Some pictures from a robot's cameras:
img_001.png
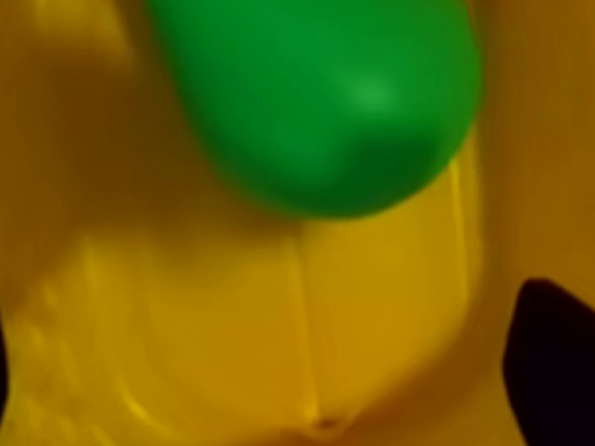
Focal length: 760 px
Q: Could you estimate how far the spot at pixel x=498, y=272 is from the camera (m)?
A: about 0.224 metres
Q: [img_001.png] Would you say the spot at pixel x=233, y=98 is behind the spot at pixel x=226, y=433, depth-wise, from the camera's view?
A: no
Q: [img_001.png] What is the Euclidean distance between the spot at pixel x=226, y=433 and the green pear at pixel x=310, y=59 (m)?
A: about 0.140 metres
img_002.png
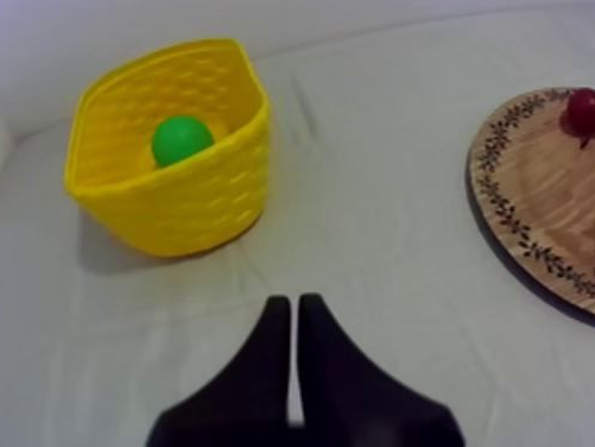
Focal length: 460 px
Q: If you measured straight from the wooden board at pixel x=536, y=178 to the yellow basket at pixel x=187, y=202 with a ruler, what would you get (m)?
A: about 0.335 metres
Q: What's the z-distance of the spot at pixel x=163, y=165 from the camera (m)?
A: about 0.466 metres
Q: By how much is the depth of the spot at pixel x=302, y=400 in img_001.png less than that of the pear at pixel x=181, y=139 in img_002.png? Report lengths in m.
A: 0.223 metres
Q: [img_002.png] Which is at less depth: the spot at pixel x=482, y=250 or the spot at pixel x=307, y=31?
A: the spot at pixel x=482, y=250
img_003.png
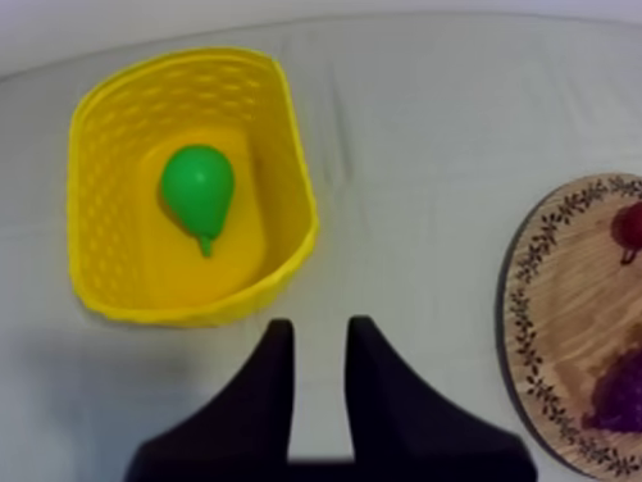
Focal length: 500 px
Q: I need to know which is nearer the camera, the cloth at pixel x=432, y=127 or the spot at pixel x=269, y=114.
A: the spot at pixel x=269, y=114
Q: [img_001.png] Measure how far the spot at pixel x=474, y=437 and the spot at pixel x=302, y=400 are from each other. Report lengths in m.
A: about 0.056 metres
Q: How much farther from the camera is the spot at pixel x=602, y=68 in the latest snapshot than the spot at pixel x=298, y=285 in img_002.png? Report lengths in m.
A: 0.154 metres
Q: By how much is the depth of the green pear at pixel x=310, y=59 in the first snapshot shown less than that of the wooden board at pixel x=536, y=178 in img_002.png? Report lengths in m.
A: 0.273 metres
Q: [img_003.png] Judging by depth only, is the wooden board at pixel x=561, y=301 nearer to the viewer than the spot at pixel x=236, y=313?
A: no
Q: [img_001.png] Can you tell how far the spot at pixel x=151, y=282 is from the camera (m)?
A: about 0.222 metres
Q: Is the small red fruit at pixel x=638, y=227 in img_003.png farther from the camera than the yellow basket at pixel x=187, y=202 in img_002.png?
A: yes
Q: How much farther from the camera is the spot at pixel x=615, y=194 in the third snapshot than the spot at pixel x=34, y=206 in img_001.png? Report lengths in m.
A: 0.272 metres
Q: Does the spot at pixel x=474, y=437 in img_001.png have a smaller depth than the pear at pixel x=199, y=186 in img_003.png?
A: yes
